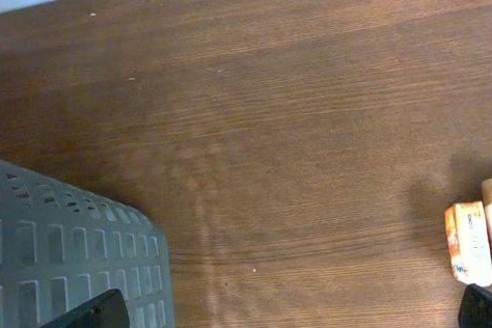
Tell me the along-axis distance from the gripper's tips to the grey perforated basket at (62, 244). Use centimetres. Approximately 11.4 cm.
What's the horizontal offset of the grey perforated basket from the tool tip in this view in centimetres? Should be 15.6 cm to the left.
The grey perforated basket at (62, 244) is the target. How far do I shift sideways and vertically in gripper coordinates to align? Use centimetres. Move 15.6 cm to the left and 6.1 cm down.
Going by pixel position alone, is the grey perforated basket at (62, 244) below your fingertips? No.
